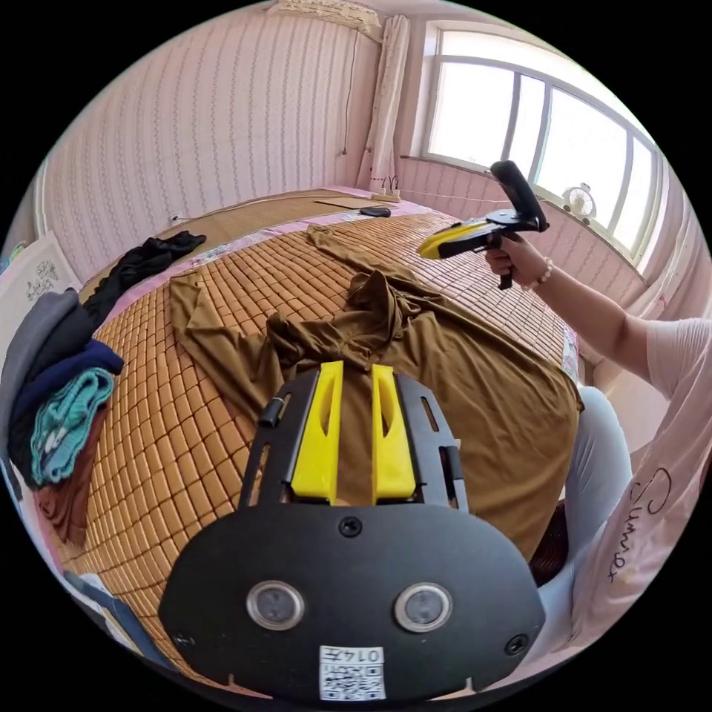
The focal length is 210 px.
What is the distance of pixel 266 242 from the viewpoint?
58.4cm

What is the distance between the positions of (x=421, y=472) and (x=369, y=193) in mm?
1848

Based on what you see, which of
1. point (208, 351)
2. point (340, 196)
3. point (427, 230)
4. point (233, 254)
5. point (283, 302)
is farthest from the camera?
point (340, 196)

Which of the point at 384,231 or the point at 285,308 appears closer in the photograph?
the point at 285,308

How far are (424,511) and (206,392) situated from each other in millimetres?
303

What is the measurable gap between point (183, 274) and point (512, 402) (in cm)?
84.9

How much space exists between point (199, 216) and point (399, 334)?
169.7 cm

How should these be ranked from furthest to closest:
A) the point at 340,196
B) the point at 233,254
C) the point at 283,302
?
the point at 340,196 > the point at 233,254 > the point at 283,302

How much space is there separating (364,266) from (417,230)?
1.610 ft

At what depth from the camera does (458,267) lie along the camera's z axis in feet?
1.839

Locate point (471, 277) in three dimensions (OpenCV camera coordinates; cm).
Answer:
(32.8, -25.4, 52.7)

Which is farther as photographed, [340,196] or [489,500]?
[340,196]

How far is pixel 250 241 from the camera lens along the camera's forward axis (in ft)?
1.970

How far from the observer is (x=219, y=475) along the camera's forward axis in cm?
18.6

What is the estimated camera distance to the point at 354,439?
0.744 feet

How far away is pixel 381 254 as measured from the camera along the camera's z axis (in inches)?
21.96

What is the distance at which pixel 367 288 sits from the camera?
0.357 m

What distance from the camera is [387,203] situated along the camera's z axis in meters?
1.100

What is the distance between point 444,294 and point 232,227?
0.954 m

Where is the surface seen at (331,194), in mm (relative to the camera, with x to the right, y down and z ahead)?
(-200, -1231, 1216)

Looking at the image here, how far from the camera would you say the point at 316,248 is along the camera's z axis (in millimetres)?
550

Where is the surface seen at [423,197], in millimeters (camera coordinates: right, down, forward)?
(604, -1561, 1534)

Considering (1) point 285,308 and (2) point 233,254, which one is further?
(2) point 233,254
